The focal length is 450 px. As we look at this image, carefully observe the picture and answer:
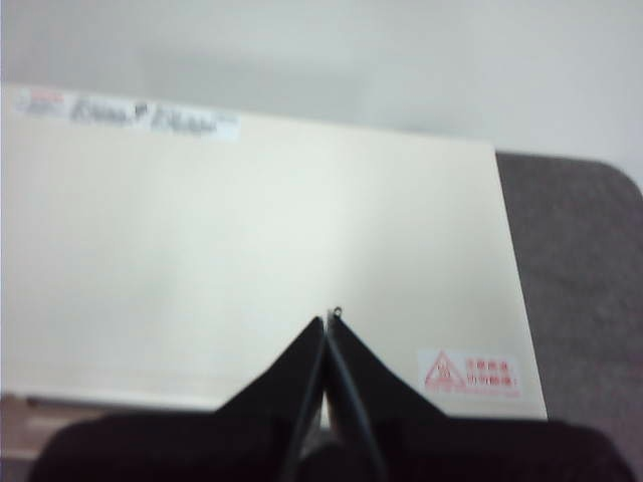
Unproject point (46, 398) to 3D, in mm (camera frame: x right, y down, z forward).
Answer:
(-134, 75, 214)

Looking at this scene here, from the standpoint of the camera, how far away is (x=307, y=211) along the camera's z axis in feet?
0.943

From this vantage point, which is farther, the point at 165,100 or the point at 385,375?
the point at 165,100

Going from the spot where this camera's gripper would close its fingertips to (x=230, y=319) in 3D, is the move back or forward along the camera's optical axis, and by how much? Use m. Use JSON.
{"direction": "forward", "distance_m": 0.107}

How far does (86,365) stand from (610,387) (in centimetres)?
47.9

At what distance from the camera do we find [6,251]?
0.249 m

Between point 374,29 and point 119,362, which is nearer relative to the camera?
point 119,362

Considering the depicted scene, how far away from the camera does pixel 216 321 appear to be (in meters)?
0.240

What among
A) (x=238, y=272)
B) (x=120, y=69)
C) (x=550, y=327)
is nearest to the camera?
(x=238, y=272)

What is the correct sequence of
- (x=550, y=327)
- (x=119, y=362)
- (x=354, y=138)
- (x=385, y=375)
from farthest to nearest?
(x=550, y=327)
(x=354, y=138)
(x=119, y=362)
(x=385, y=375)

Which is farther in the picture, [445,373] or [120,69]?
[120,69]

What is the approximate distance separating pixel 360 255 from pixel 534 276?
0.338 meters

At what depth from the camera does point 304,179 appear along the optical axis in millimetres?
302

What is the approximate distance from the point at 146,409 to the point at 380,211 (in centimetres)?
17.4

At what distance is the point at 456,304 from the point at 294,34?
0.375 m

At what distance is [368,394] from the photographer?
0.087 m

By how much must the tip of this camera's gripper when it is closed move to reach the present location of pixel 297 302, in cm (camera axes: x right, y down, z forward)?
(-1.7, 0.9, 11.7)

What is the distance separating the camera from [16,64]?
54.1cm

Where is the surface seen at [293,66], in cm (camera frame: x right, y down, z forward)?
(-4.2, -20.4, 53.6)

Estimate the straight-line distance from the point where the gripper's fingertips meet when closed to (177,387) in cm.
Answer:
12.1

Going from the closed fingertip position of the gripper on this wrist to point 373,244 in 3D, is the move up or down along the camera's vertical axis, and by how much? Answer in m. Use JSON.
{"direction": "up", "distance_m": 0.023}

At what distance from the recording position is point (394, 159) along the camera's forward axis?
1.056ft

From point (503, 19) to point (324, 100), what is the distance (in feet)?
0.725

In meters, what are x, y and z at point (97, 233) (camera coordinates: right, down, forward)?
(-0.133, -0.004, 0.262)

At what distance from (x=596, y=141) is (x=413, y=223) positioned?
1.548ft

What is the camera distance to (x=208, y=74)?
548 mm

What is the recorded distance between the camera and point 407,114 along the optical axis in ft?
1.947
